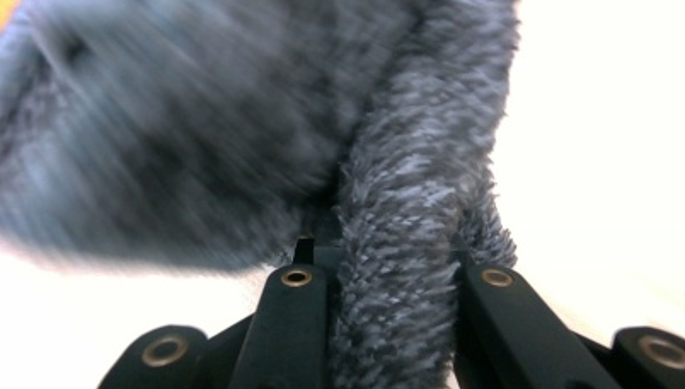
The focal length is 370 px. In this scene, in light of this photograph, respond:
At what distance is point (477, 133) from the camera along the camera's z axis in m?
0.076

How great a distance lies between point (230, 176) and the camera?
0.088 meters

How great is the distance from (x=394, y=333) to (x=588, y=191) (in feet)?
0.401

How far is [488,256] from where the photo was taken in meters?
0.102

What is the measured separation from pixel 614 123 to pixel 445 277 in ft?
0.433

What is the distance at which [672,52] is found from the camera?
16.2 centimetres

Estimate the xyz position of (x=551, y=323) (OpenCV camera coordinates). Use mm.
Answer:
(35, 22, 62)

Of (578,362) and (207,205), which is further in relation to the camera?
(207,205)

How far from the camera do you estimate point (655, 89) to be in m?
0.158

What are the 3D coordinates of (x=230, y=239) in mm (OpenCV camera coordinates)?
(-28, 11, 94)

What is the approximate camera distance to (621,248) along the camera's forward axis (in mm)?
144

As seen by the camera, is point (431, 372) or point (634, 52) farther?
point (634, 52)

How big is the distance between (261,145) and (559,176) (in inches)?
4.91

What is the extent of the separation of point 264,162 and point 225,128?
0.039 feet

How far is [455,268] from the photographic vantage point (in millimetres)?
77

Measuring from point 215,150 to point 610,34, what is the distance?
0.178 metres

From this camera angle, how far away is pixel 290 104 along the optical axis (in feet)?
0.273

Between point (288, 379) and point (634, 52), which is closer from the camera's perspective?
point (288, 379)

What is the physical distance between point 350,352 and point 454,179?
3.9 centimetres

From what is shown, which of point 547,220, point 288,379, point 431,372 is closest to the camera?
point 288,379

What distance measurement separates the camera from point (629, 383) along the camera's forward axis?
5.8 cm

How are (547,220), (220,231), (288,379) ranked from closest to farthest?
(288,379) → (220,231) → (547,220)

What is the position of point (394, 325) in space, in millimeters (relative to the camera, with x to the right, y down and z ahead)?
(10, 25, 71)
